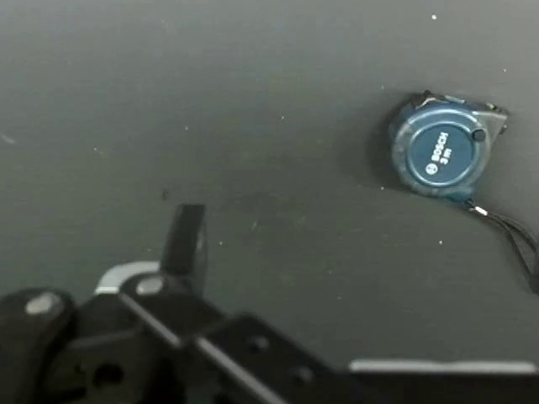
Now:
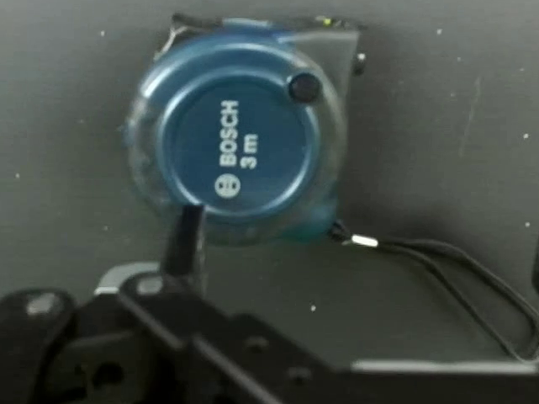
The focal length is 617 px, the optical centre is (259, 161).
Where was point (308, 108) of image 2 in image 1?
[477, 143]
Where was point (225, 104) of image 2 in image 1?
[442, 134]
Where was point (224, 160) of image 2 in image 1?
[433, 157]
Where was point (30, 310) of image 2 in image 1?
on the gripper
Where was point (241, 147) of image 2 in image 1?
[443, 154]
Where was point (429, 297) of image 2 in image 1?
[502, 251]
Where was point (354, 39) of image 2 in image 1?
[504, 118]
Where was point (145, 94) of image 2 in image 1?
[409, 122]
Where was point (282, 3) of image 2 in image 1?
[470, 92]
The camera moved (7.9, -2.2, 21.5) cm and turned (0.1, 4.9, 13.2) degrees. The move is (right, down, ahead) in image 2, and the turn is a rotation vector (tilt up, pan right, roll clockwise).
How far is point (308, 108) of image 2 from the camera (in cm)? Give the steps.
In image 1: (477, 143)
Lens distortion: small
Without the rotation = (477, 143) rotated by (-0.1, -4.9, -13.2) degrees = (410, 102)
Parallax in x = 410 - 308 = 102 px
Pixels from centre = 410 - 259 = 151 px
Depth = (focal length * move right - pixels from centre * move ahead) / parallax = (617 * 7.9 - 151 * 21.5) / 102 = (4874.3 - 3246.5) / 102 = 1627.8 / 102 = 16.0 cm
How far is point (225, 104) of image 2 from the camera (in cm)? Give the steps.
In image 1: (442, 134)
Lens distortion: small
Without the rotation = (442, 134) rotated by (-0.1, -4.9, -13.2) degrees = (376, 101)
Parallax in x = 376 - 225 = 151 px
Pixels from centre = 376 - 259 = 117 px
Depth = (focal length * move right - pixels from centre * move ahead) / parallax = (617 * 7.9 - 117 * 21.5) / 151 = (4874.3 - 2515.5) / 151 = 2358.8 / 151 = 15.6 cm
